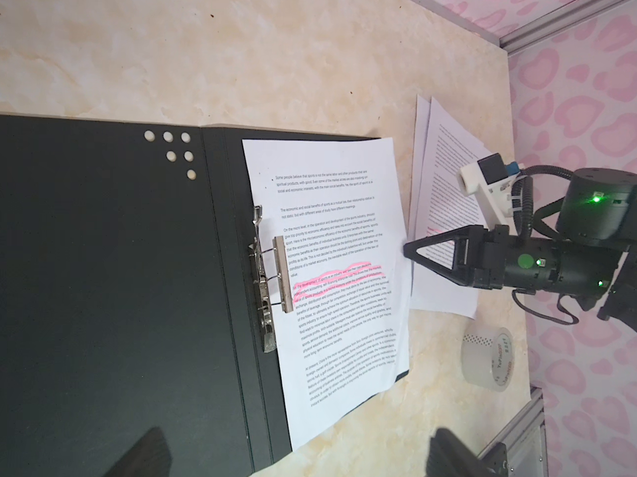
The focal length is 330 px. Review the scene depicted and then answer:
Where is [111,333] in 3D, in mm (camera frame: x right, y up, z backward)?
(-156, -67, -238)

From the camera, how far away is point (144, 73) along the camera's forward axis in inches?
10.56

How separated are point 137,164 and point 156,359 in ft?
0.481

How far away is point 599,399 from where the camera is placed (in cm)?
72.2

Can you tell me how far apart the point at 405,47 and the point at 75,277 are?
0.498 meters

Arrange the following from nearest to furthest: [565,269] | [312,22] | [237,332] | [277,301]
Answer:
[237,332], [277,301], [565,269], [312,22]

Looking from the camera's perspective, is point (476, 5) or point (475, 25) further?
point (475, 25)

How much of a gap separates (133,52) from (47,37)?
56mm

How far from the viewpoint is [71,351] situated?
221 mm

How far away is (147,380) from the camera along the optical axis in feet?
0.823

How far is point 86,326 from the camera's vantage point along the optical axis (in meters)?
0.227

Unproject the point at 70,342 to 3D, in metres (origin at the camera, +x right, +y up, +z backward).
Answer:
(-0.175, -0.069, -0.221)

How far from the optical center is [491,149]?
67.9 cm

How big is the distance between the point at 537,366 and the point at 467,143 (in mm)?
537

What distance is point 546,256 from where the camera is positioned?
37.4 centimetres

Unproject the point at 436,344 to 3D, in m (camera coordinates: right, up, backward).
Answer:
(0.181, -0.156, -0.523)

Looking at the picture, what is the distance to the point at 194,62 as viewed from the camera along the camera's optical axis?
0.296 meters

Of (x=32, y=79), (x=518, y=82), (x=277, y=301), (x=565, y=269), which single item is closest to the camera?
(x=32, y=79)

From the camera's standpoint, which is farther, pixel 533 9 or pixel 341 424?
pixel 533 9

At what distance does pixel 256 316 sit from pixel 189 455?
0.122 meters

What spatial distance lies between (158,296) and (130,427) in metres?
0.095

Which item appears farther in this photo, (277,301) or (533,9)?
(533,9)

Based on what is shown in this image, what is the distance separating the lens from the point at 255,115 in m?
0.335
